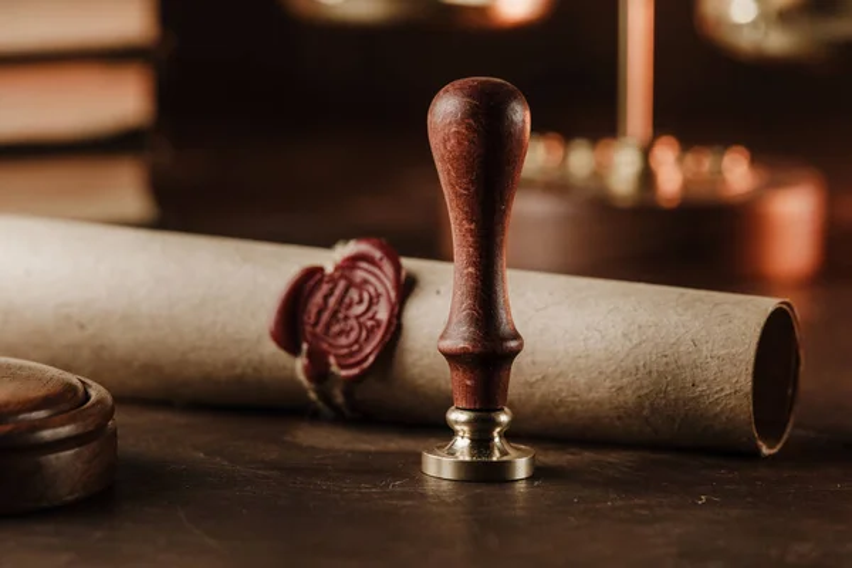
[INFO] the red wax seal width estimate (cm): 2.7
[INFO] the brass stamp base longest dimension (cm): 2.5
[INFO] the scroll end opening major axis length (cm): 3.6
